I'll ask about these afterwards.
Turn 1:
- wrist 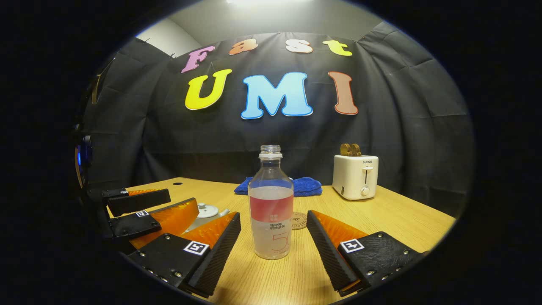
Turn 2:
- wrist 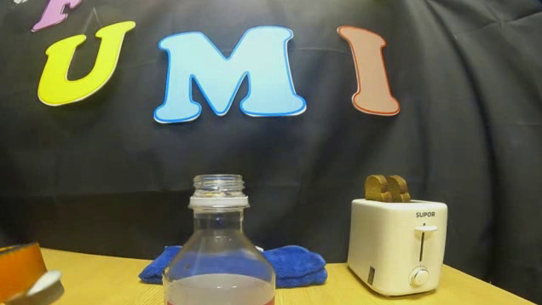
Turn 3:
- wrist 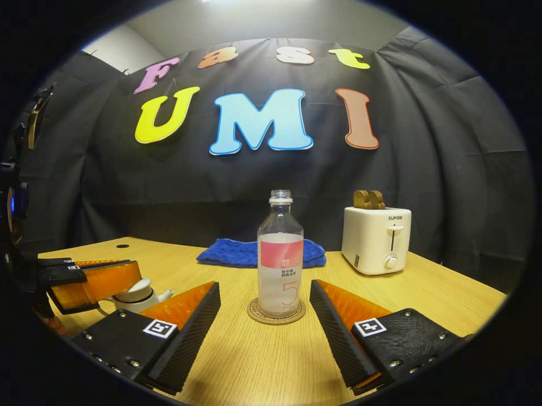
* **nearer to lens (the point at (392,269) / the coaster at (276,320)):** The coaster at (276,320)
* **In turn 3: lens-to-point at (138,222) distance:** 0.58 m
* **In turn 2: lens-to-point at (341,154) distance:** 0.60 m
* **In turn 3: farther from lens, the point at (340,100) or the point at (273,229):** The point at (340,100)
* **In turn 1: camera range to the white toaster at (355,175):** 0.35 m
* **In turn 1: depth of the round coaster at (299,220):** 0.29 m
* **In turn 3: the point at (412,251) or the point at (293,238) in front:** The point at (293,238)
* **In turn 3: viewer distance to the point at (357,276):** 0.33 m
